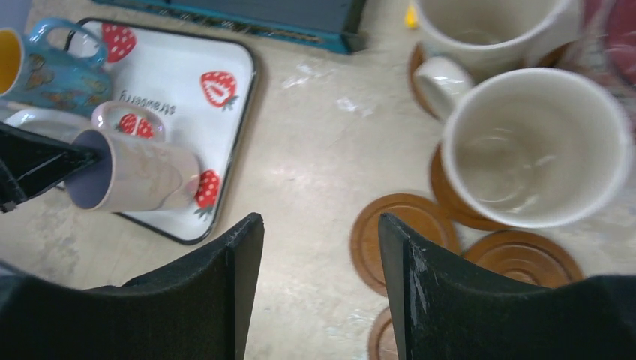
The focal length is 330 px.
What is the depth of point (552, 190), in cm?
23.1
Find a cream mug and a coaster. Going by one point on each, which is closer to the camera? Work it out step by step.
Cream mug: at (537, 149), depth ≈ 27.0 cm
Coaster: at (517, 254), depth ≈ 30.2 cm
Comparison: 27.0 < 30.2
Closer: cream mug
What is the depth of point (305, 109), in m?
0.388
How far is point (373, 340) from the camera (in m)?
0.342
